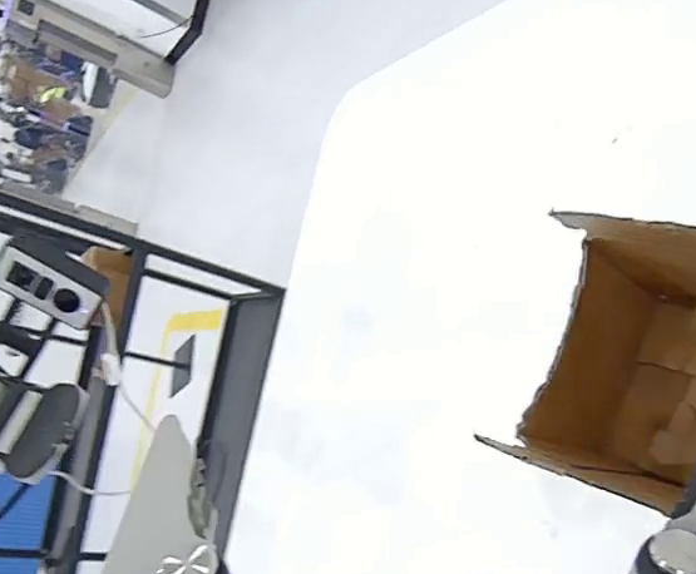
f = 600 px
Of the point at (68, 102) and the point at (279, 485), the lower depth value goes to the point at (279, 485).
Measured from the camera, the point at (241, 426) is 55.7 inches away.
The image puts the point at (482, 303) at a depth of 15.6 inches.
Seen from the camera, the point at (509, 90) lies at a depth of 17.4 inches.
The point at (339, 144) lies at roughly 26.1 inches from the camera.
